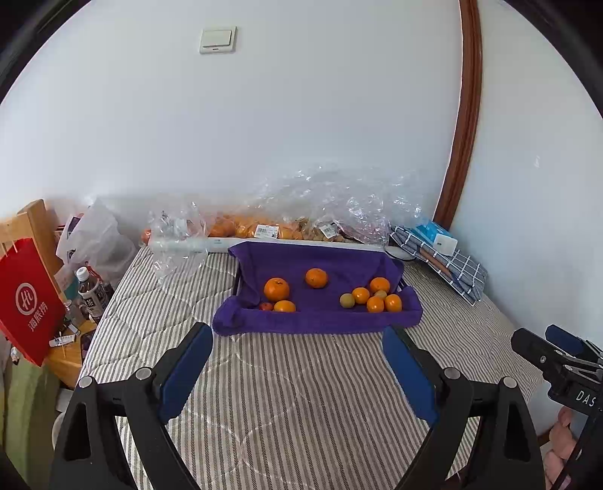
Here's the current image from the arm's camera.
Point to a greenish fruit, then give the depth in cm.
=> (347, 300), 39.0 centimeters
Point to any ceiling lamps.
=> I can't see the ceiling lamps here.
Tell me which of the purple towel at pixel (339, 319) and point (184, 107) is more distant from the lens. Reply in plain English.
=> Point (184, 107), I'd say.
